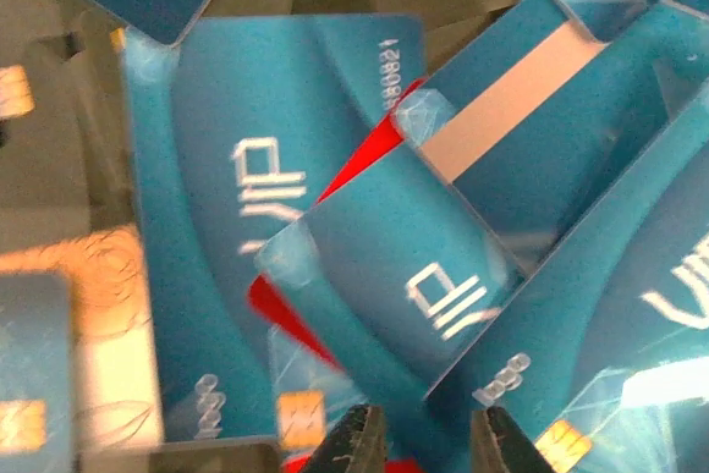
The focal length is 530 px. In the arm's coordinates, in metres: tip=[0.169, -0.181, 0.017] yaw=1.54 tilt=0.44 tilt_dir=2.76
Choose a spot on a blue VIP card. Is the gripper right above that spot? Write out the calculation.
Blue VIP card: at (697, 320)
Spot straight below the gripper: (426, 423)
Offset right in the image ≈ 0.048 m
Offset up in the image ≈ 0.020 m
Image right, in the arm's axes = (cos(yaw), sin(yaw)) = (cos(1.54), sin(1.54)) = (0.031, 1.000)
Image up, in the arm's axes = (-sin(yaw), cos(yaw)) = (-1.000, 0.031)
Move = offset right × image right + offset up × image up = 0.048 × (0.031, 1.000) + 0.020 × (-1.000, 0.031) = (-0.019, 0.049) m
Goal = tip + move = (0.169, -0.181) + (-0.019, 0.049) = (0.150, -0.132) m
Distance to move = √((-0.019)² + 0.049²) = 0.053 m
Lined up (within 0.02 m)? 0.053 ≥ 0.02, so no
